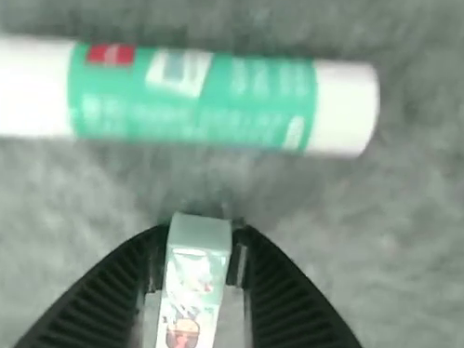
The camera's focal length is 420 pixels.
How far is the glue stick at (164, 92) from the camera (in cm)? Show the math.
True size ≈ 2.0 cm
Edges: (160, 142), (168, 47)
Apparent size = √((168 − 160)² + (142 − 47)²) = 95 px
Distance from the camera = focal length × true size / apparent size = 420 × 2.0 / 95 = 8.8 cm
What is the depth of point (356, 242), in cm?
12.9
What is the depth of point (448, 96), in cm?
10.6
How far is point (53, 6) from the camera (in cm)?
9.3
